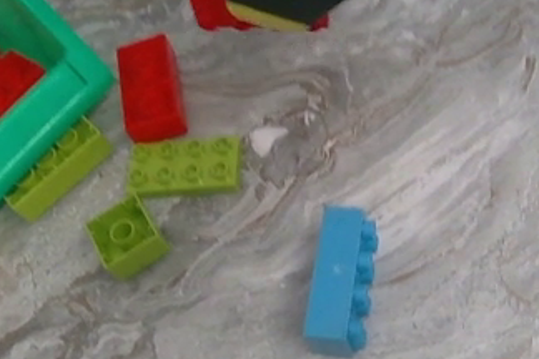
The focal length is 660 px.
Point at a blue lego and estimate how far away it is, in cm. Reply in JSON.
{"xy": [343, 273], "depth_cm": 29.1}
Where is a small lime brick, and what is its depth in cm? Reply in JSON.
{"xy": [125, 236], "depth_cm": 34.5}
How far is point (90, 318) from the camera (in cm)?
34.2
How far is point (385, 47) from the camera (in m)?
0.38
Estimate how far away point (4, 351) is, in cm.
34.4
